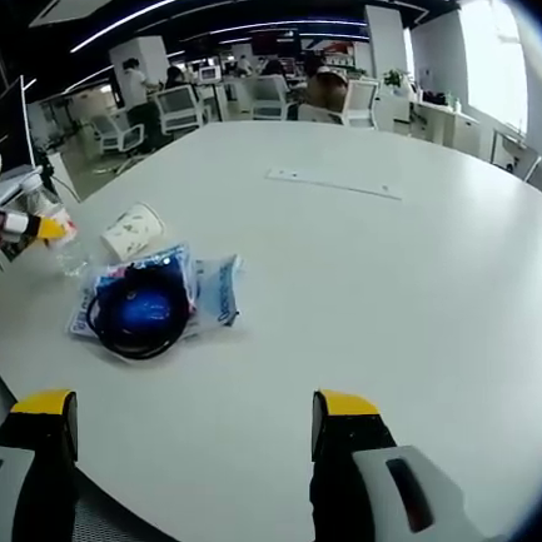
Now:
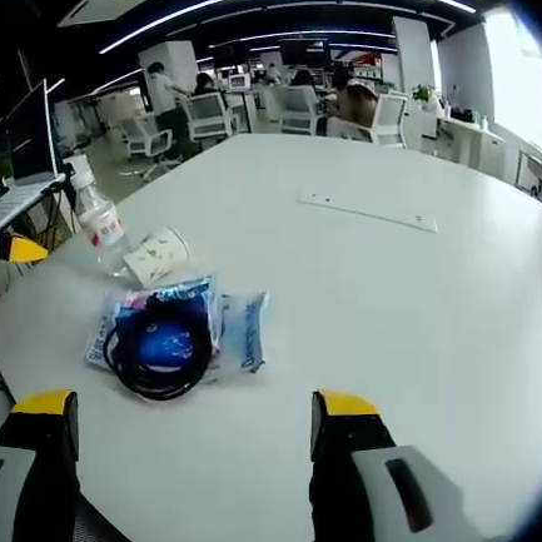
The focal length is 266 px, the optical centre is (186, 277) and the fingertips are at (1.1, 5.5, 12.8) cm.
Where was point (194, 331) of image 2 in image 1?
[171, 294]
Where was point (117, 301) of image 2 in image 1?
[97, 273]
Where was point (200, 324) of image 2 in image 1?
[177, 286]
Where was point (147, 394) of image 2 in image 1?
[128, 355]
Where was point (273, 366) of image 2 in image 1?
[248, 320]
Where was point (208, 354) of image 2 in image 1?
[186, 312]
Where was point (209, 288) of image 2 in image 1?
[183, 253]
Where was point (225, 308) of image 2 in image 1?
[200, 272]
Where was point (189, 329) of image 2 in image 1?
[166, 294]
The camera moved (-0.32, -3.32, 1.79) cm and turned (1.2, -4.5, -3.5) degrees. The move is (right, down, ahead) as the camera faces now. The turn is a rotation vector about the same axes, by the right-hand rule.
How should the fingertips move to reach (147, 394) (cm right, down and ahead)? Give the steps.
Match in image 1: (128, 355)
Lens distortion: too large to triangulate
Depth by eye ≈ 23.6 cm
Right of the camera ≈ -3.8 cm
Down from the camera ≈ 11.4 cm
Offset = (right, down, depth) − fingertips = (-3.8, 11.4, 23.6) − (1.1, 5.5, 12.8) = (-4.9, 5.9, 10.8) cm
Would closing now pinch that exact spot? no
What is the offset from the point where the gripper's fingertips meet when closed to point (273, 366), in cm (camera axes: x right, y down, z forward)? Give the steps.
Match in image 1: (248, 320)
Lens distortion: too large to triangulate
Depth by eye ≈ 24.2 cm
Right of the camera ≈ 8.6 cm
Down from the camera ≈ 8.8 cm
Offset = (right, down, depth) − fingertips = (8.6, 8.8, 24.2) − (1.1, 5.5, 12.8) = (7.5, 3.3, 11.4) cm
Would closing now pinch that exact spot? no
